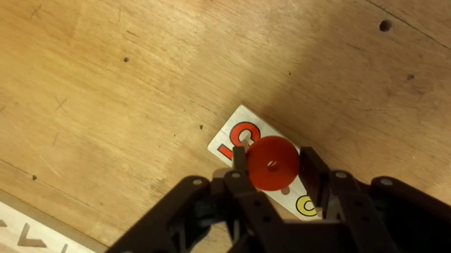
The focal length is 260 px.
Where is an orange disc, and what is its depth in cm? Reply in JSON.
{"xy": [271, 154], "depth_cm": 16.1}
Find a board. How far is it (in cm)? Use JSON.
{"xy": [245, 128], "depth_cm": 24.1}
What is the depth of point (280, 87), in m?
0.232
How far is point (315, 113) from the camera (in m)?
0.235
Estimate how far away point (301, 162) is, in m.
0.165
